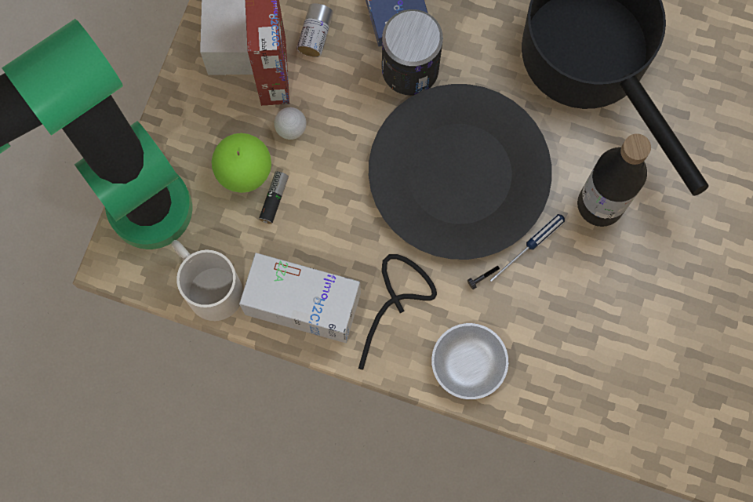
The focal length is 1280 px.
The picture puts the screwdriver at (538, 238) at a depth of 1.60 metres.
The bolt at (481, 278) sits 1.59 metres from the camera.
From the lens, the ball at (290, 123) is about 1.60 metres away.
